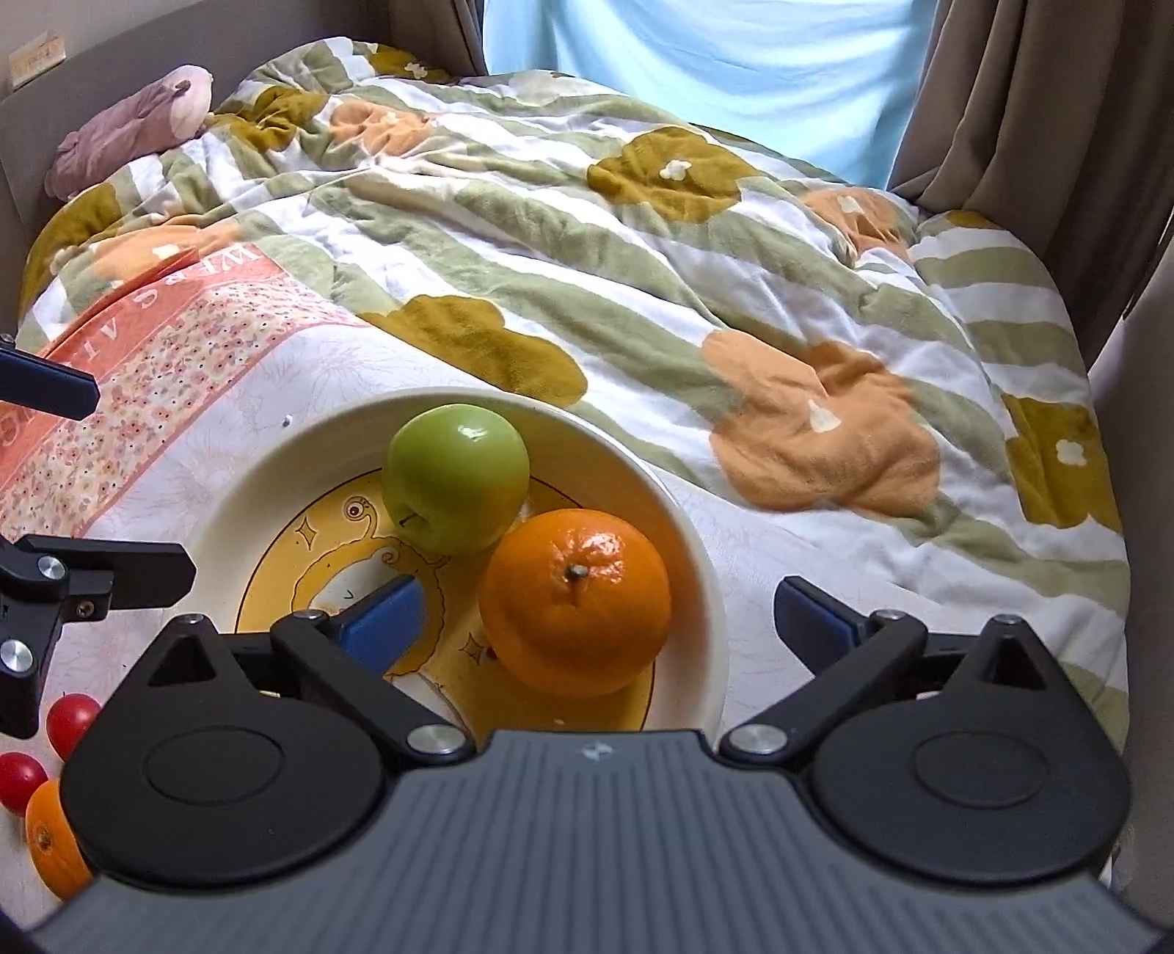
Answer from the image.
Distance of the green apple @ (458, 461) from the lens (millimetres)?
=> The depth is 177 millimetres.
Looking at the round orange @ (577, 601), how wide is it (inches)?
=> That'd be about 2.3 inches.
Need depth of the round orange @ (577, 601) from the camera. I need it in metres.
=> Maybe 0.149 metres.
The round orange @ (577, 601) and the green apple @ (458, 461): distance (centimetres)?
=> About 6.2 centimetres apart.
